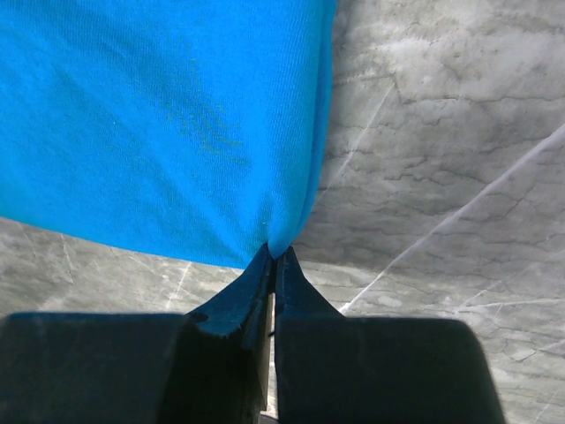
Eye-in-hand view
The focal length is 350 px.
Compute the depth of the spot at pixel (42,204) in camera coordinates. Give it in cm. about 17.0 cm
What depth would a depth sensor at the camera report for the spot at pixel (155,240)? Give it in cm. about 16.1 cm
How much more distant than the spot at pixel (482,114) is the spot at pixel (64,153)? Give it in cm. about 5.3 cm
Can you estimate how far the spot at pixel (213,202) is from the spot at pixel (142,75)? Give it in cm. about 5.1 cm
